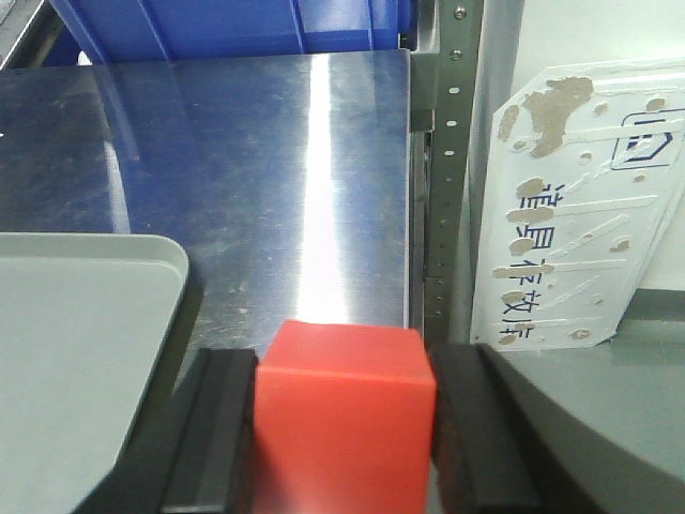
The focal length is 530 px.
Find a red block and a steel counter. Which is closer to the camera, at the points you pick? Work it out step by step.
Red block: pixel (345, 411), depth ≈ 9.7 cm
Steel counter: pixel (269, 161), depth ≈ 40.7 cm
Compare the depths: 9.7 < 40.7
Closer to the camera: red block
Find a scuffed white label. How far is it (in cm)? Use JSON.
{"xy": [578, 214], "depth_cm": 87.7}
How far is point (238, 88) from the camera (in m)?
0.477
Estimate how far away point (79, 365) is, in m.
0.298
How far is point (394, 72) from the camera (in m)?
0.475
